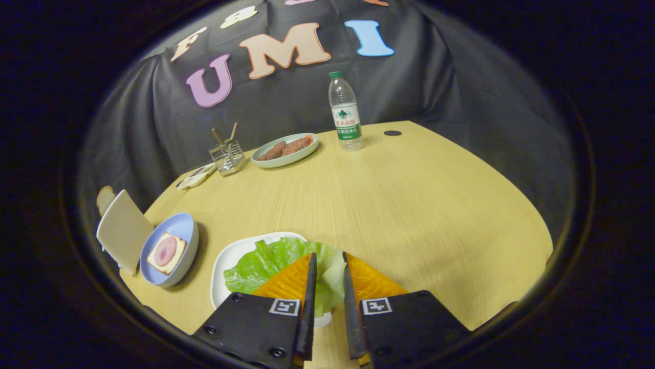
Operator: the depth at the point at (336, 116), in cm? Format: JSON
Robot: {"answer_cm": 37.3}
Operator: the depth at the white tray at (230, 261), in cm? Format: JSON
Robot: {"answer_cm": 18.4}
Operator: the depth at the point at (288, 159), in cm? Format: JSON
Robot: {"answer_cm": 40.9}
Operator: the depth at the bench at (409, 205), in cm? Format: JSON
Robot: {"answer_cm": 22.5}
